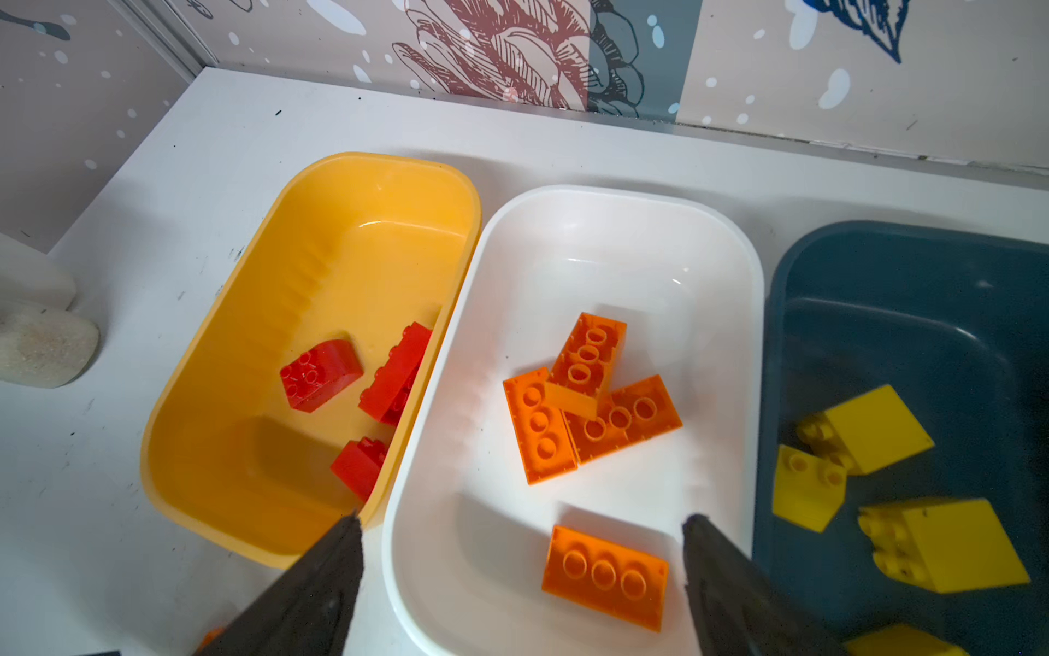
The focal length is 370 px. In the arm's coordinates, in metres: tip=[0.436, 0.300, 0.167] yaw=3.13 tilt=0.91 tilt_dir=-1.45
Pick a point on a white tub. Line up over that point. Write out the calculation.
White tub: pixel (596, 272)
Where the gripper would land: (560, 516)
Error right in the image ≈ 0.035 m
Error up in the image ≈ 0.154 m
Image right, in the arm's axes = (cos(yaw), sin(yaw)) = (cos(3.13), sin(3.13)) = (-1.000, 0.012)
Image up, in the arm's axes = (-sin(yaw), cos(yaw)) = (-0.012, -1.000)
Move = error right × image right + error up × image up = 0.035 × (-1.000, 0.012) + 0.154 × (-0.012, -1.000) = (-0.037, -0.154) m
Target = tip + move = (0.436, 0.300) + (-0.037, -0.154) = (0.399, 0.146) m
Distance to move = √((-0.037)² + (-0.154)²) = 0.158 m
Lined up to begin with (within 0.02 m)? 0.158 ≥ 0.02, so no
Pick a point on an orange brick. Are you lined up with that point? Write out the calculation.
Orange brick: pixel (604, 577)
Where the gripper would land: (560, 516)
Error right in the image ≈ 0.023 m
Error up in the image ≈ -0.028 m
Image right, in the arm's axes = (cos(yaw), sin(yaw)) = (cos(3.13), sin(3.13)) = (-1.000, 0.012)
Image up, in the arm's axes = (-sin(yaw), cos(yaw)) = (-0.012, -1.000)
Move = error right × image right + error up × image up = 0.023 × (-1.000, 0.012) + (-0.028) × (-0.012, -1.000) = (-0.023, 0.028) m
Target = tip + move = (0.436, 0.300) + (-0.023, 0.028) = (0.413, 0.328) m
Distance to move = √((-0.023)² + 0.028²) = 0.036 m
Lined up (within 0.02 m)? 0.036 ≥ 0.02, so no
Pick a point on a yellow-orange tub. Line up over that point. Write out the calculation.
Yellow-orange tub: pixel (340, 267)
Where the gripper would land: (560, 516)
Error right in the image ≈ -0.182 m
Error up in the image ≈ 0.183 m
Image right, in the arm's axes = (cos(yaw), sin(yaw)) = (cos(3.13), sin(3.13)) = (-1.000, 0.012)
Image up, in the arm's axes = (-sin(yaw), cos(yaw)) = (-0.012, -1.000)
Move = error right × image right + error up × image up = -0.182 × (-1.000, 0.012) + 0.183 × (-0.012, -1.000) = (0.180, -0.185) m
Target = tip + move = (0.436, 0.300) + (0.180, -0.185) = (0.616, 0.115) m
Distance to move = √(0.180² + (-0.185)²) = 0.258 m
Lined up to begin with (within 0.02 m)? 0.258 ≥ 0.02, so no
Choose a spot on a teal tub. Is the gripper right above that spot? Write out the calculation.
Teal tub: pixel (885, 317)
Where the gripper would land: (560, 516)
Error right in the image ≈ 0.214 m
Error up in the image ≈ 0.106 m
Image right, in the arm's axes = (cos(yaw), sin(yaw)) = (cos(3.13), sin(3.13)) = (-1.000, 0.012)
Image up, in the arm's axes = (-sin(yaw), cos(yaw)) = (-0.012, -1.000)
Move = error right × image right + error up × image up = 0.214 × (-1.000, 0.012) + 0.106 × (-0.012, -1.000) = (-0.215, -0.103) m
Target = tip + move = (0.436, 0.300) + (-0.215, -0.103) = (0.221, 0.197) m
Distance to move = √((-0.215)² + (-0.103)²) = 0.238 m
Lined up (within 0.02 m)? 0.238 ≥ 0.02, so no
